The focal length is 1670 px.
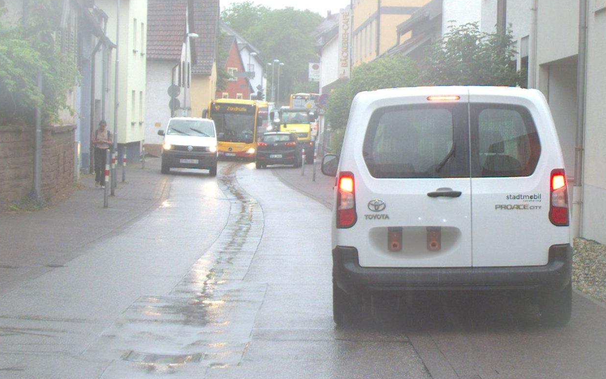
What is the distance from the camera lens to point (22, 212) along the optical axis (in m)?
26.3

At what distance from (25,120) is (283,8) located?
1664 cm

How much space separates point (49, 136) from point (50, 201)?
113 centimetres

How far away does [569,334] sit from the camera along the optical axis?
12161 mm

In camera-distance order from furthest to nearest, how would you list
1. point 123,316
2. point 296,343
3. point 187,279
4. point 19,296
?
point 187,279 > point 19,296 > point 123,316 > point 296,343

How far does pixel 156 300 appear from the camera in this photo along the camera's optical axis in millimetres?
14578

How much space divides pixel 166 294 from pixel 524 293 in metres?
4.28

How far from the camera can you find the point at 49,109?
28262 millimetres

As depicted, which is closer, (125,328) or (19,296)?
(125,328)

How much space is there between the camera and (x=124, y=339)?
11859 millimetres

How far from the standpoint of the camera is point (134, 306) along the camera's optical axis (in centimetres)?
1385

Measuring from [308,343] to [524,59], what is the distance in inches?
761

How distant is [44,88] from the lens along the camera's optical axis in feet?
89.2

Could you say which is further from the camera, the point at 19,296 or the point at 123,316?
the point at 19,296

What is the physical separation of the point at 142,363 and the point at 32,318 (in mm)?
2203

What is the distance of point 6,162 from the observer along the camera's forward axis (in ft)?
85.2

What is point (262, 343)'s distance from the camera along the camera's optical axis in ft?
38.6

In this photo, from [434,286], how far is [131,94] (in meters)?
51.9

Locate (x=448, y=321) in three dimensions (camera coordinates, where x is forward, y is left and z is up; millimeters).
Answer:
(11996, -1037, -937)

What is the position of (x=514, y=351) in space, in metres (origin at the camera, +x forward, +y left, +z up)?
(11.56, -1.45, -1.11)

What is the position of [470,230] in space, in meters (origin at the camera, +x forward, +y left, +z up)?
(11.88, -1.19, -0.29)

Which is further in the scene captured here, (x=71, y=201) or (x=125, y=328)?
(x=71, y=201)

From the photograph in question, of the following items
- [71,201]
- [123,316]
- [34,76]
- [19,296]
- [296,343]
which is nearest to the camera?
[296,343]
